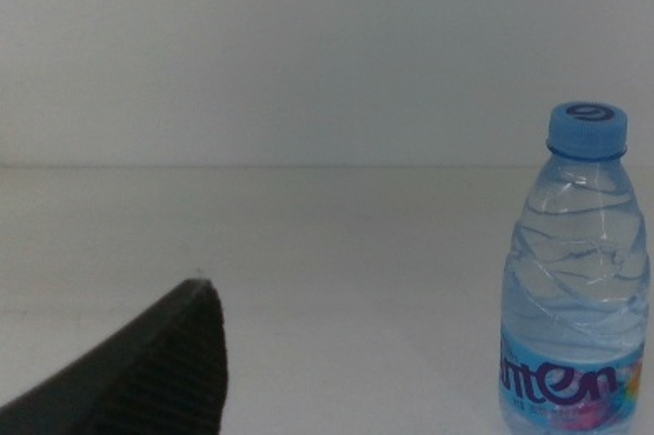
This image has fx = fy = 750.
Input: Left of the end effector or right of it, where's the bottle at pixel (x=576, y=265)?
Output: Right, no doubt.
Input: How much approach distance remains between the fingertips and the bottle at pixel (x=576, y=265)?
Output: About 17.0 cm.
